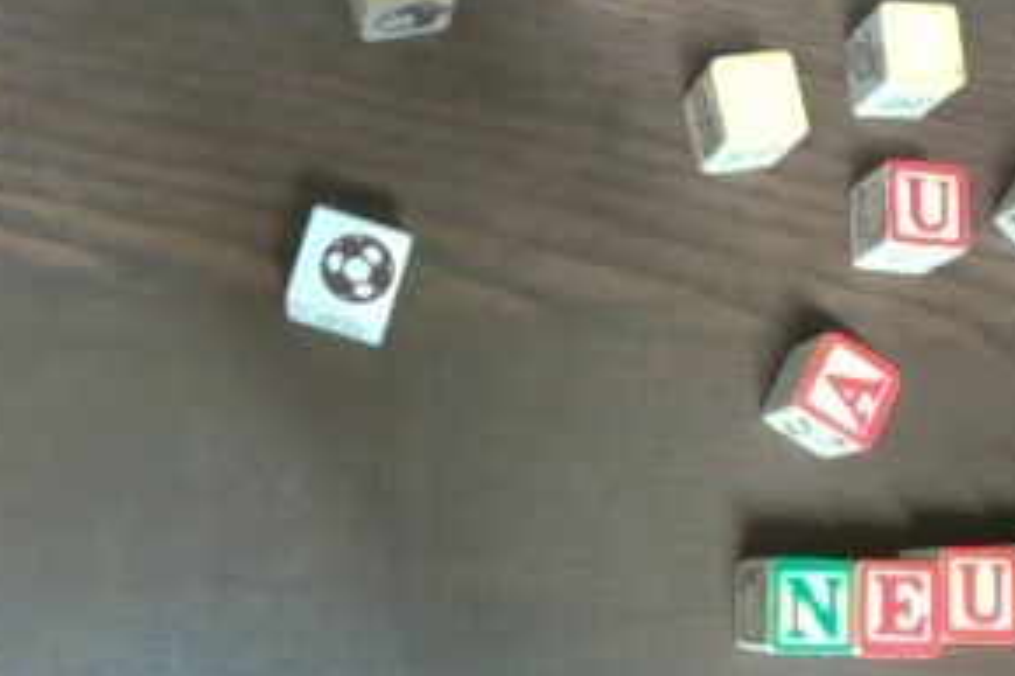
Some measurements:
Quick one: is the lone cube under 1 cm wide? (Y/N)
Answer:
N.
